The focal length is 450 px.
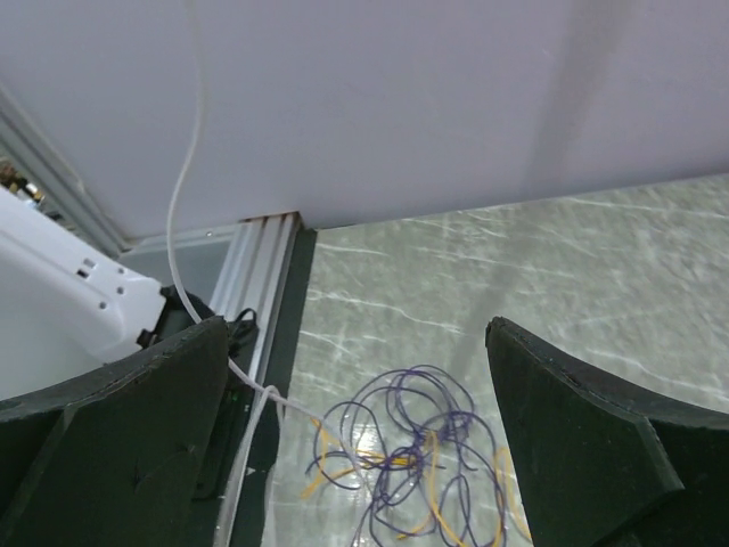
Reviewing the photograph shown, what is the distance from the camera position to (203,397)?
0.411 ft

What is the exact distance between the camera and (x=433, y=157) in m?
0.584

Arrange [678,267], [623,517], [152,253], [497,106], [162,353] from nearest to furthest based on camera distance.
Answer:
1. [623,517]
2. [162,353]
3. [678,267]
4. [497,106]
5. [152,253]

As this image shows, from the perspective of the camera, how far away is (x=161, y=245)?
2.273ft

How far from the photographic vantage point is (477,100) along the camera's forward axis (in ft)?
1.720

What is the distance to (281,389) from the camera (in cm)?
48.0

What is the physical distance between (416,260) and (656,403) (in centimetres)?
48.5

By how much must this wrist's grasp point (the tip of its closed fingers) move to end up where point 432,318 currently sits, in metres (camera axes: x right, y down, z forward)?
(0.071, 0.034, 0.348)

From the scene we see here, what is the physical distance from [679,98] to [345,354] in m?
0.483

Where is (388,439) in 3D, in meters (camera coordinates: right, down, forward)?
(0.015, 0.157, 0.417)

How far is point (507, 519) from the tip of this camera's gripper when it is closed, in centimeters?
29.3

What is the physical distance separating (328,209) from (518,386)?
0.562 m

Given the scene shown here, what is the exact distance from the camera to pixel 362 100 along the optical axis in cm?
53.1

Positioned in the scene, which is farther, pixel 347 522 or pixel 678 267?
pixel 678 267

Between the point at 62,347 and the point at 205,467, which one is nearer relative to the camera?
the point at 205,467

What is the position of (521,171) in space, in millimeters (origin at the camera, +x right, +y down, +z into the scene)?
(196, -132, 592)

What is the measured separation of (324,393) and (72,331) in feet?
0.767

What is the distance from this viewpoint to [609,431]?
0.072 metres

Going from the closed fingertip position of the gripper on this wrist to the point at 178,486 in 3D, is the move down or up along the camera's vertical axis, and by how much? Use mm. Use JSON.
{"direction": "down", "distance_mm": 35}

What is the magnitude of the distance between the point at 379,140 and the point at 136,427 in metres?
0.521

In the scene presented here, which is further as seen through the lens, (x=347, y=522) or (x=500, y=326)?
(x=347, y=522)

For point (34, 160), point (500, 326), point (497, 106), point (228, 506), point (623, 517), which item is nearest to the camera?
point (623, 517)

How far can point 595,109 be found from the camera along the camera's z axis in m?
0.526

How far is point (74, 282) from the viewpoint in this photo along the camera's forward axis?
0.318m

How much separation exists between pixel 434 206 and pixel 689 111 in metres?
0.324

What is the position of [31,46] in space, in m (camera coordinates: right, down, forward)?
(-0.383, -0.252, 0.497)

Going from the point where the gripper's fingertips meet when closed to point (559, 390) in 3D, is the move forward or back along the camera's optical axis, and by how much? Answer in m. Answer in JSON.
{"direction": "back", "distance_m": 0.057}
